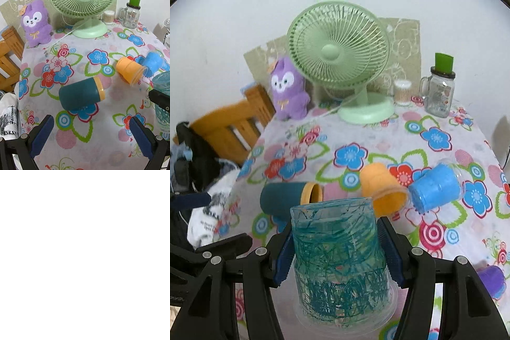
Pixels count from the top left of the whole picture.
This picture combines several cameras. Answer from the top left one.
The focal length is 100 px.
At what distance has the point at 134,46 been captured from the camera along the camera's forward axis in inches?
14.26

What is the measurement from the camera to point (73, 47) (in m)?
0.381

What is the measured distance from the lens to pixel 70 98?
231 mm

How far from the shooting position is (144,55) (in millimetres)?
338

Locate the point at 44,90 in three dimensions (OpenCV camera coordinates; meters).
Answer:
(-0.134, 0.018, 0.304)

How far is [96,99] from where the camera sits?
23.5 centimetres

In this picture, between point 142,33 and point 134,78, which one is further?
point 142,33

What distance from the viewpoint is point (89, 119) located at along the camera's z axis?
252 millimetres

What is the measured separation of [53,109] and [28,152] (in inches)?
9.10

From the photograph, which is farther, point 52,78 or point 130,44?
point 130,44

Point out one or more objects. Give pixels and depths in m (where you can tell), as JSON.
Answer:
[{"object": "blue cup", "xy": [153, 64], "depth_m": 0.250}, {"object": "green desk fan", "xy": [85, 4], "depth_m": 0.229}, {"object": "green lid", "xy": [135, 1]}, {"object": "orange cup", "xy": [129, 70], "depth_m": 0.244}, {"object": "cotton swab jar", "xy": [108, 17], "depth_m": 0.411}, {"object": "purple plush toy", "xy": [35, 23], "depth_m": 0.321}]

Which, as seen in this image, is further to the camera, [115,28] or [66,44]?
[115,28]

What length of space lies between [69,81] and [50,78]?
7.4 centimetres

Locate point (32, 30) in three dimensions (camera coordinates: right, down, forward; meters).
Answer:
(-0.230, -0.239, 0.334)

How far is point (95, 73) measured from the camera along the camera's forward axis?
12.38 inches

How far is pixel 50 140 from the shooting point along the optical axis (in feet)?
0.763

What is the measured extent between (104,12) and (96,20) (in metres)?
0.066

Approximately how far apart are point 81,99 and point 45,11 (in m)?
0.403
